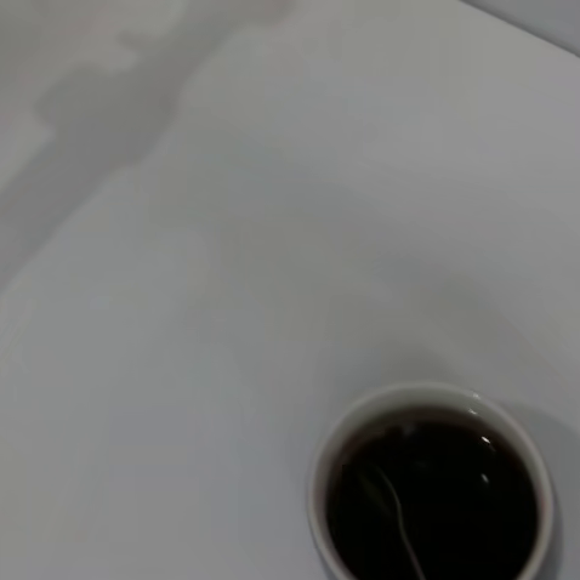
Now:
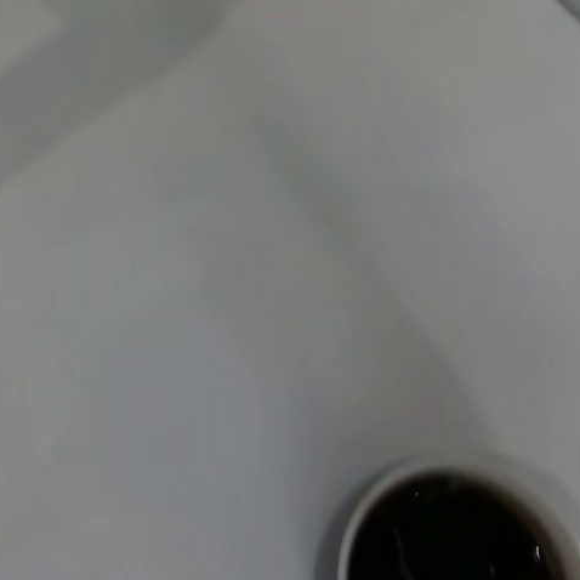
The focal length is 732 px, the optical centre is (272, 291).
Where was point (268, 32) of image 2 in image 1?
[208, 90]
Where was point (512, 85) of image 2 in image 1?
[425, 74]
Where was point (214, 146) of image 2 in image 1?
[178, 193]
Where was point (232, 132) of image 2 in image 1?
[191, 178]
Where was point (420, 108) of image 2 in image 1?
[348, 114]
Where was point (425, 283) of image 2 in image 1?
[381, 257]
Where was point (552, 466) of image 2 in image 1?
[530, 386]
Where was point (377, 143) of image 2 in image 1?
[317, 153]
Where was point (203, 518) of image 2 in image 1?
[221, 507]
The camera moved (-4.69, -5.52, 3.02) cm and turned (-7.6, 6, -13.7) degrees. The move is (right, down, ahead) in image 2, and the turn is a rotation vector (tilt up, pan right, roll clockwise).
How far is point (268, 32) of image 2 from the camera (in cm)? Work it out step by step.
Match in image 1: (208, 90)
Lens distortion: small
Corrected for the turn = (208, 90) rotated by (7.6, -6, 13.7) degrees = (190, -41)
Shift in x = 190 - 268 = -78 px
Pixels from centre = 190 - 272 = -82 px
Depth = (focal length × move right - pixels from centre × move ahead) / shift = (732 × (-4.69) - (-82) × 3.02) / (-78) = (-3433.08 - (-247.64)) / (-78) = -3185.44 / (-78) = 40.8 cm
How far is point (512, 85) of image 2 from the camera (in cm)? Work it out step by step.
Match in image 1: (425, 74)
Lens distortion: small
Corrected for the turn = (425, 74) rotated by (7.6, -6, 13.7) degrees = (412, 5)
Shift in x = 412 - 512 = -100 px
Pixels from centre = 412 - 272 = 140 px
Depth = (focal length × move right - pixels from centre × move ahead) / shift = (732 × (-4.69) - 140 × 3.02) / (-100) = (-3433.08 - 422.8) / (-100) = -3855.88 / (-100) = 38.6 cm
